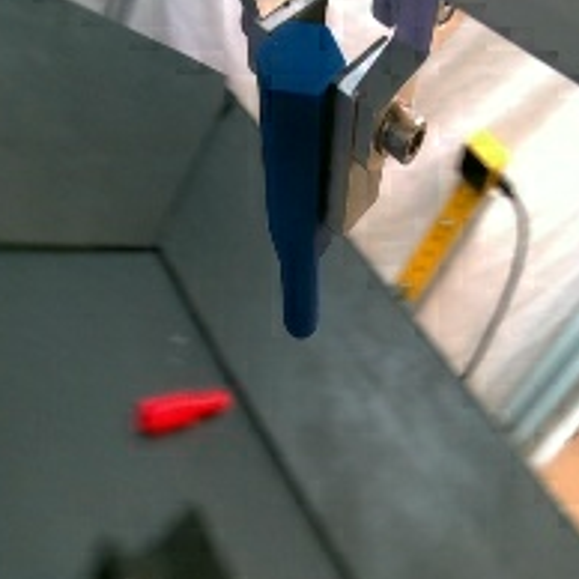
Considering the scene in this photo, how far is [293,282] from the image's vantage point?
5.90 inches

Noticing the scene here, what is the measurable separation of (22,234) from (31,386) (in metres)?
0.14

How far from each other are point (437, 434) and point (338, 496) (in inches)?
4.71

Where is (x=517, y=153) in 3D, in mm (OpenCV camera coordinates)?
(288, -129, 584)

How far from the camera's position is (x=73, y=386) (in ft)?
1.36

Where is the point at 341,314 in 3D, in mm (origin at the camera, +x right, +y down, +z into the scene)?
(63, 23, 568)

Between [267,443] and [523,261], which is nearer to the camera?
[267,443]

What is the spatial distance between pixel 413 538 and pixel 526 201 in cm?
33.5

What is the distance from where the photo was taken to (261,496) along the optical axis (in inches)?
18.46

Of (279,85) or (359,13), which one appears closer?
(279,85)

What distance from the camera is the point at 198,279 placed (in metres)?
0.59

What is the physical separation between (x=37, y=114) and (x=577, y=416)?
635 millimetres

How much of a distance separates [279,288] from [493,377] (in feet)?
0.92

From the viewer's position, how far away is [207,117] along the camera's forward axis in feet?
2.22

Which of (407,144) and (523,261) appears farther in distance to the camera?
(523,261)

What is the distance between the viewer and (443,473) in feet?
1.63

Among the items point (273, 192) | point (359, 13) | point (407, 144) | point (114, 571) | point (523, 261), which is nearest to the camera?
point (407, 144)

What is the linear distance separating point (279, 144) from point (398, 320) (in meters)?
0.47

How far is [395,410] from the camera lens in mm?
523

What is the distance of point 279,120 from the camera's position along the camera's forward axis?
110 mm

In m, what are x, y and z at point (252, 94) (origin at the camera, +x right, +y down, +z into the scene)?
(-0.063, -0.250, 0.787)

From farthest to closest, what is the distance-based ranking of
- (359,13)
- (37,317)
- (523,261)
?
1. (359,13)
2. (523,261)
3. (37,317)

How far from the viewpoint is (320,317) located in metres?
0.57
